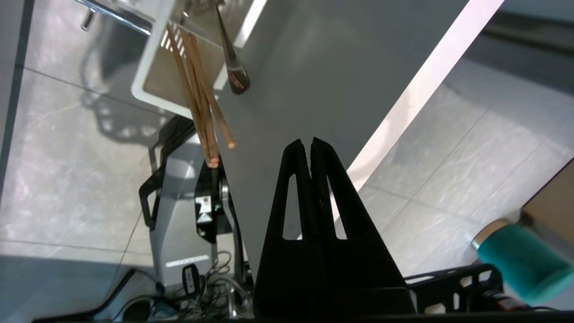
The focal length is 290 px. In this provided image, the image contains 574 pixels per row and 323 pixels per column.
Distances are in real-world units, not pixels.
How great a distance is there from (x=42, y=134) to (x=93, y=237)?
0.422 meters

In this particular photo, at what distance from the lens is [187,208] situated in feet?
2.579

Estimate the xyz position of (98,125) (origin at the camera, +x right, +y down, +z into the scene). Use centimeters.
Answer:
(-51.4, -10.9, 80.2)

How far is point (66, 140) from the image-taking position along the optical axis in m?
0.796

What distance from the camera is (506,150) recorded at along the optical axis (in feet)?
4.788

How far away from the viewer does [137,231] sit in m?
1.069

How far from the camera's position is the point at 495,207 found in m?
1.786

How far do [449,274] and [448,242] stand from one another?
1538 millimetres

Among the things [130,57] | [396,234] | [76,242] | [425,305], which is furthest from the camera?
[396,234]

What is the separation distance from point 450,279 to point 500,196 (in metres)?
1.529

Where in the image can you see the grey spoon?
(231, 58)

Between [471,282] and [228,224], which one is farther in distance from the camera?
[228,224]

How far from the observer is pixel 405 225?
1605 millimetres

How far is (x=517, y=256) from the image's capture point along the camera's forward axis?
1742mm

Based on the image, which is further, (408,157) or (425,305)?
(408,157)

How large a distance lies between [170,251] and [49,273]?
0.583 metres

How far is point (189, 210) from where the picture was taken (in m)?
0.791

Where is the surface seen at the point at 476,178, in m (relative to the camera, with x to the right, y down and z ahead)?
(1.014, 0.069, 1.530)

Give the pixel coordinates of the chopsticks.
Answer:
(197, 94)
